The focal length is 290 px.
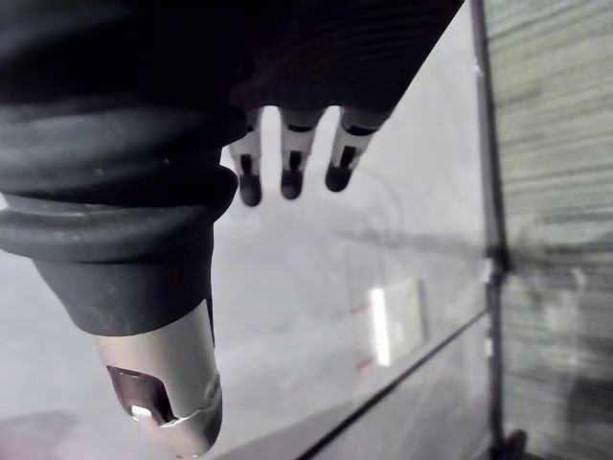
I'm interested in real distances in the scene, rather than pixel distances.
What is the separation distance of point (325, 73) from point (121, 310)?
0.227ft

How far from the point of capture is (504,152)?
516 millimetres

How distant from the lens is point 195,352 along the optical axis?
0.262ft

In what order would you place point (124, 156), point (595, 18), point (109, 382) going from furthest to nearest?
point (595, 18) > point (109, 382) > point (124, 156)

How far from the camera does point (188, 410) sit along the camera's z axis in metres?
0.082

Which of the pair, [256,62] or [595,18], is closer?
[256,62]

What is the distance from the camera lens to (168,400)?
0.251 feet

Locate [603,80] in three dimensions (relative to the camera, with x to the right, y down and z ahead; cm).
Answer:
(44.3, -22.7, 40.6)

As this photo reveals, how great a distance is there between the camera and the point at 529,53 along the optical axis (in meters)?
0.469

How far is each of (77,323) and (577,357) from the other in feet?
2.250

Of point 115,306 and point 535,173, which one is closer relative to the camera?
point 115,306

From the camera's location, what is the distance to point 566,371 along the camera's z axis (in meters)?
0.490

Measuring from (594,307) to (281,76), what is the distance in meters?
0.632

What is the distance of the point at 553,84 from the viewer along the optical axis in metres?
0.452

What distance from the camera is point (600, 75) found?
1.336 feet

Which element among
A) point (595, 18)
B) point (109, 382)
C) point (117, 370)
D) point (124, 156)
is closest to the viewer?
point (124, 156)

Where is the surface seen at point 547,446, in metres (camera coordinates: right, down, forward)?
(0.464, 0.389, 0.522)

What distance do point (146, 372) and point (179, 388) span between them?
0.012m

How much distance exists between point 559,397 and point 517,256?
259 mm

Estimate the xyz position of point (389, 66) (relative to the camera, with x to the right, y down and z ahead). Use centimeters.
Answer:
(2.2, -4.1, 7.0)

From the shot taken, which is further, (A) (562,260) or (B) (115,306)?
(A) (562,260)

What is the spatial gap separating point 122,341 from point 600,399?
708 mm

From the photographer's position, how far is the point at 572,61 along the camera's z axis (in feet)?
1.410
